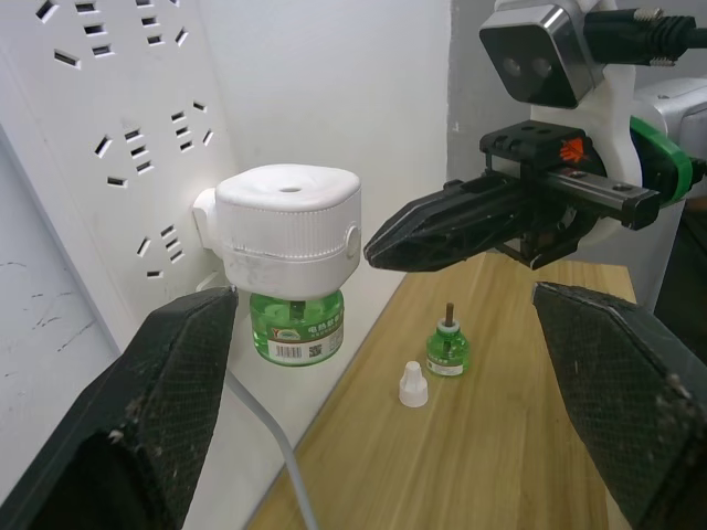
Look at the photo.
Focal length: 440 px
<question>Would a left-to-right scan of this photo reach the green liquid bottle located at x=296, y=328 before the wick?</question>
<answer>yes</answer>
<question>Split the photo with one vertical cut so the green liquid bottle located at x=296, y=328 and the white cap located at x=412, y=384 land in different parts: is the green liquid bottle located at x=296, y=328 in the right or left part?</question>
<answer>left</answer>
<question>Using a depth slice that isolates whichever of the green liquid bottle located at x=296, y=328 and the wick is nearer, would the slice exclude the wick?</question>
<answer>yes</answer>
